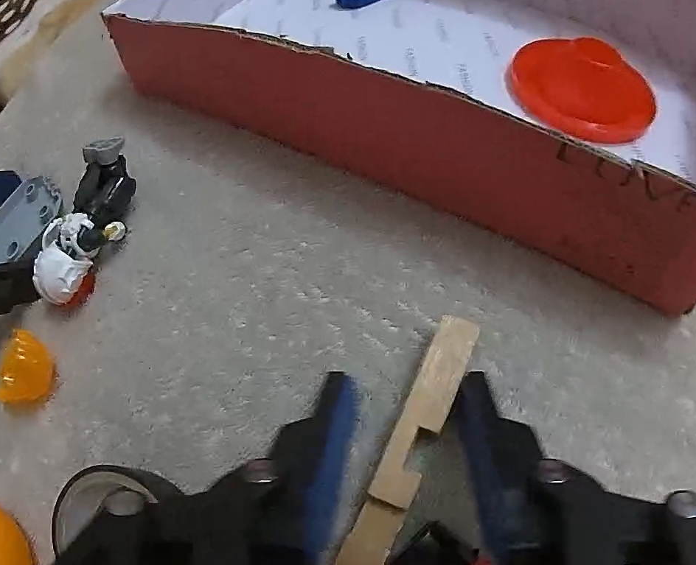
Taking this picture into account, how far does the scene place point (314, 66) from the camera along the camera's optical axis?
0.418 ft

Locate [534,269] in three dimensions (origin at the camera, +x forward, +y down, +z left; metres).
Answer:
(0.139, -0.004, -0.061)

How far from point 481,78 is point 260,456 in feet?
0.573

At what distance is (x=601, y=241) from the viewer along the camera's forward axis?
11.9 centimetres

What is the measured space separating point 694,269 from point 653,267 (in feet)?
0.044

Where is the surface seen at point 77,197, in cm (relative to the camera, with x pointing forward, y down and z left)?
(15.4, -3.2, 10.8)

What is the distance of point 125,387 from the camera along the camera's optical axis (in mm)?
136

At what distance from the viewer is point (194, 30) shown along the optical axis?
14.3 centimetres

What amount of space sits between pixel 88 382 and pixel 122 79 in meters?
0.174

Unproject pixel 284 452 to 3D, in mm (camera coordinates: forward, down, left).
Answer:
(90, 35, 14)

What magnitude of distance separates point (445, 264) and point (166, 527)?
0.365 feet

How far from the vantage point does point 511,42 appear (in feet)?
0.640

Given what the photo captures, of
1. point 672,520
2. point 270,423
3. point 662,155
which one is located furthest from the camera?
point 662,155

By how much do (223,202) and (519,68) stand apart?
13.9cm

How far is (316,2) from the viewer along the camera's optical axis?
0.230 meters

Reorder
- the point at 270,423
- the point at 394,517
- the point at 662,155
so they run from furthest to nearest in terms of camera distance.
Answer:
the point at 662,155 → the point at 270,423 → the point at 394,517

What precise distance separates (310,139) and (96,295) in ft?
0.331

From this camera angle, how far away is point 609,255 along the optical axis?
12.1cm

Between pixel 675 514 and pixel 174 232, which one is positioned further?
pixel 174 232

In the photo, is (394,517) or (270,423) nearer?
(394,517)

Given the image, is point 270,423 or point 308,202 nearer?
point 270,423

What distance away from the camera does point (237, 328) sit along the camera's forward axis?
0.465 ft

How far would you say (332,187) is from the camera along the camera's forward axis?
16.3 cm
